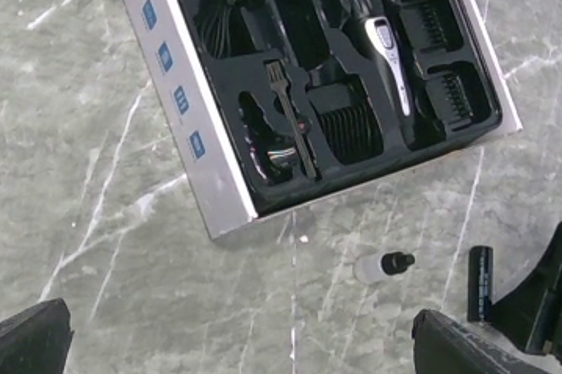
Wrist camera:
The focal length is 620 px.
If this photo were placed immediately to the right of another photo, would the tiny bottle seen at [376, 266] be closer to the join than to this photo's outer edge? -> No.
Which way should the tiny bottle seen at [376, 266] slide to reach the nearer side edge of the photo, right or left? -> Right.
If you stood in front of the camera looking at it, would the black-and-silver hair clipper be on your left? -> Yes.
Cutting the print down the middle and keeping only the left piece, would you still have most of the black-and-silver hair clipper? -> No.
